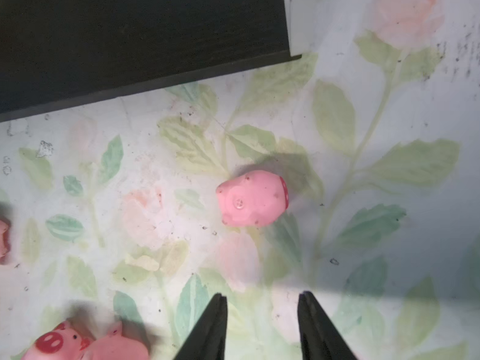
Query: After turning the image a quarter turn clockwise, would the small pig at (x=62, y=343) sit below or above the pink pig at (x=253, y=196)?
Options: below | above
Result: above
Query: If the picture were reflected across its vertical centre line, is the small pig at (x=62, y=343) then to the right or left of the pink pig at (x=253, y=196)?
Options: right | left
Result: right
